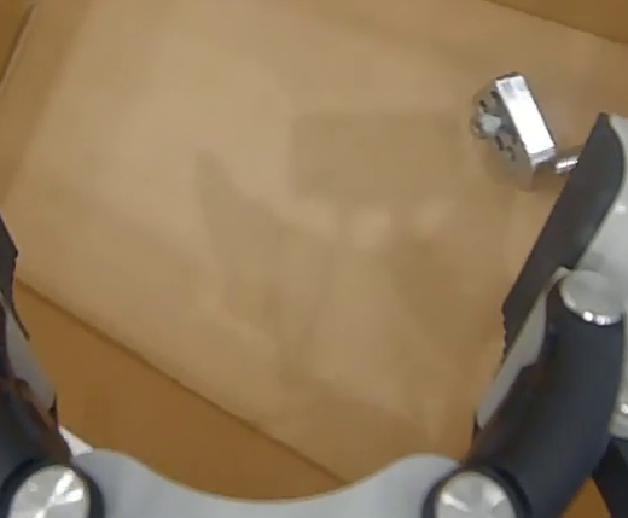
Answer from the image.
- Find the depth of pixel <581, 91>. In cm, please. Round it. Return JSON.
- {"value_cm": 23}
- Find the depth of pixel <10, 120>. In cm, please. Round it. Return JSON.
- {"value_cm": 27}
- So how far away from us is pixel <263, 458> in this picture? In cm, please. Round it. Return JSON.
- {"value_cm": 24}
- Along the viewing direction, how far away is pixel <301, 164>? In cm, please. Round it. Return JSON.
- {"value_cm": 25}
